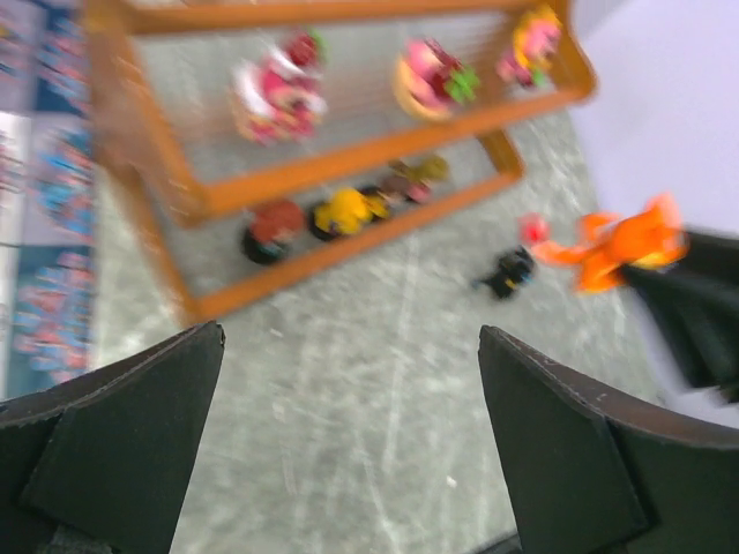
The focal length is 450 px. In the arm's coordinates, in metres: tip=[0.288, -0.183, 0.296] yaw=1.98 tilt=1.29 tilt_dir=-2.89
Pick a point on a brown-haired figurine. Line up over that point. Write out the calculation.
Brown-haired figurine: at (278, 222)
Spot straight below the gripper: (197, 403)
Gap right in the image ≈ 0.032 m
Gap up in the image ≈ 0.143 m
Image right, in the arm's axes = (cos(yaw), sin(yaw)) = (cos(1.98), sin(1.98)) = (-0.398, 0.917)
Image up, in the arm's axes = (-sin(yaw), cos(yaw)) = (-0.917, -0.398)
Move = gap right × image right + gap up × image up = 0.032 × (-0.398, 0.917) + 0.143 × (-0.917, -0.398) = (-0.144, -0.028) m
Target = tip + move = (0.288, -0.183) + (-0.144, -0.028) = (0.144, -0.211) m
Distance to move = √((-0.144)² + (-0.028)²) = 0.147 m
Lined up to begin with (within 0.02 m)? 0.147 ≥ 0.02, so no
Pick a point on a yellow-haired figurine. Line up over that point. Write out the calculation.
Yellow-haired figurine: at (524, 64)
Spot straight below the gripper: (197, 403)
Gap right in the image ≈ 0.225 m
Gap up in the image ≈ 0.318 m
Image right, in the arm's axes = (cos(yaw), sin(yaw)) = (cos(1.98), sin(1.98)) = (-0.398, 0.917)
Image up, in the arm's axes = (-sin(yaw), cos(yaw)) = (-0.917, -0.398)
Move = gap right × image right + gap up × image up = 0.225 × (-0.398, 0.917) + 0.318 × (-0.917, -0.398) = (-0.381, 0.080) m
Target = tip + move = (0.288, -0.183) + (-0.381, 0.080) = (-0.093, -0.103) m
Distance to move = √((-0.381)² + 0.080²) = 0.389 m
Lined up to begin with (within 0.02 m)? 0.389 ≥ 0.02, so no
